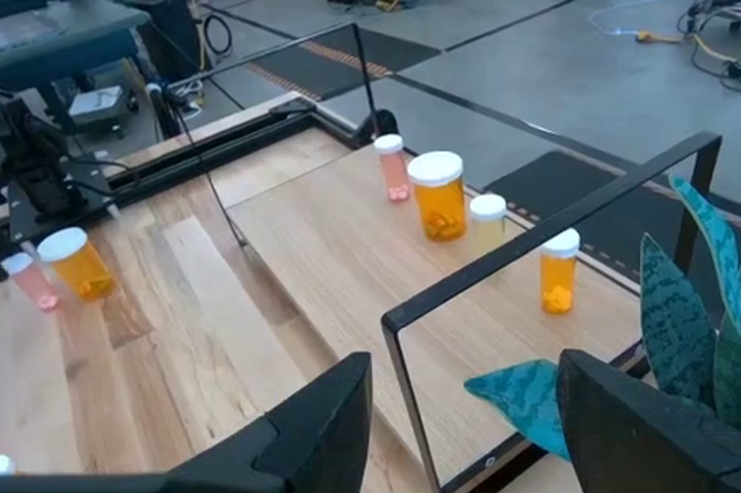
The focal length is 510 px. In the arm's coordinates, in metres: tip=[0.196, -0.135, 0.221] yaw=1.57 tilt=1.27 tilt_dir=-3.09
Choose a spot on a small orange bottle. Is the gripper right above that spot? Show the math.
Small orange bottle: at (562, 257)
Spot straight below the gripper: below the picture
Offset right in the picture ≈ 0.064 m
Offset up in the picture ≈ 0.204 m
Picture right, in the arm's axes = (cos(yaw), sin(yaw)) = (cos(1.57), sin(1.57)) = (0.001, 1.000)
Picture up, in the arm's axes = (-sin(yaw), cos(yaw)) = (-1.000, 0.001)
Move = offset right × picture right + offset up × picture up = 0.064 × (0.001, 1.000) + 0.204 × (-1.000, 0.001) = (-0.204, 0.064) m
Target = tip + move = (0.196, -0.135) + (-0.204, 0.064) = (-0.008, -0.071) m
Length of the move = √((-0.204)² + 0.064²) = 0.214 m
Lined up (within 0.02 m)? 0.214 ≥ 0.02, so no
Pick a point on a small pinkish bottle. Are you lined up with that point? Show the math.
Small pinkish bottle: at (390, 142)
Spot straight below the gripper: below the picture
Offset right in the picture ≈ -0.057 m
Offset up in the picture ≈ 0.386 m
Picture right, in the arm's axes = (cos(yaw), sin(yaw)) = (cos(1.57), sin(1.57)) = (0.001, 1.000)
Picture up, in the arm's axes = (-sin(yaw), cos(yaw)) = (-1.000, 0.001)
Move = offset right × picture right + offset up × picture up = -0.057 × (0.001, 1.000) + 0.386 × (-1.000, 0.001) = (-0.386, -0.057) m
Target = tip + move = (0.196, -0.135) + (-0.386, -0.057) = (-0.190, -0.192) m
Length of the move = √((-0.386)² + (-0.057)²) = 0.390 m
Lined up (within 0.02 m)? 0.390 ≥ 0.02, so no
